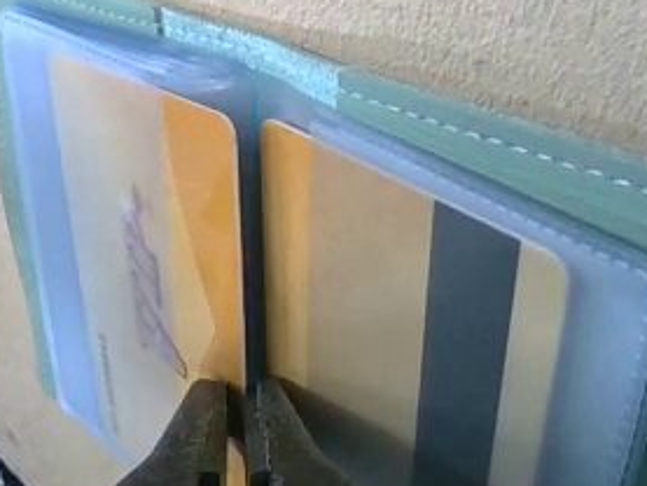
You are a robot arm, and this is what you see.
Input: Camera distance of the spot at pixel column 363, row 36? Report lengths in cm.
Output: 12.1cm.
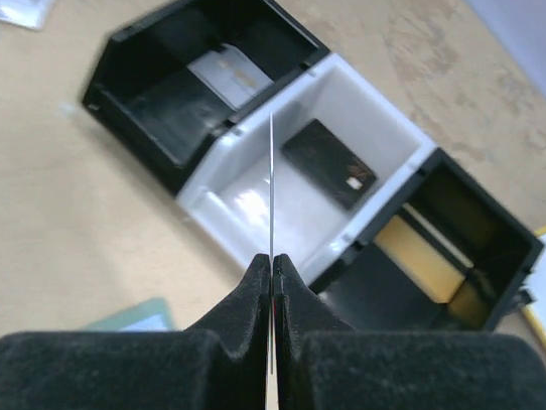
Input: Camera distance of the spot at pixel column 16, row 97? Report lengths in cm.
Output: 35.5cm.
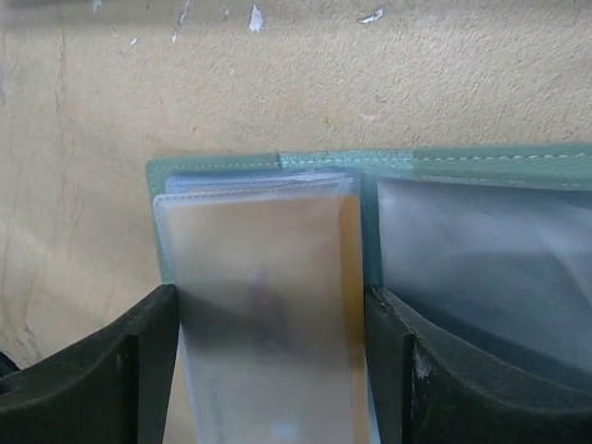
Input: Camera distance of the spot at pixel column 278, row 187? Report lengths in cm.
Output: 13.7cm.
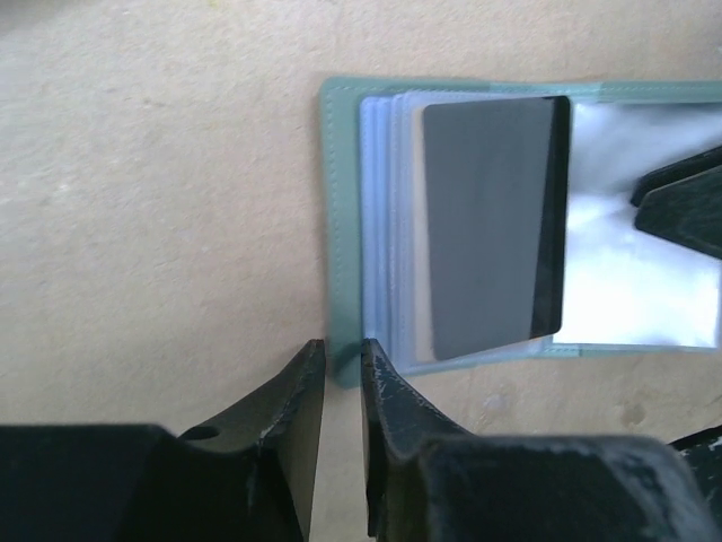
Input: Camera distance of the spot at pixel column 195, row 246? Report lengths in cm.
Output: 13.8cm.
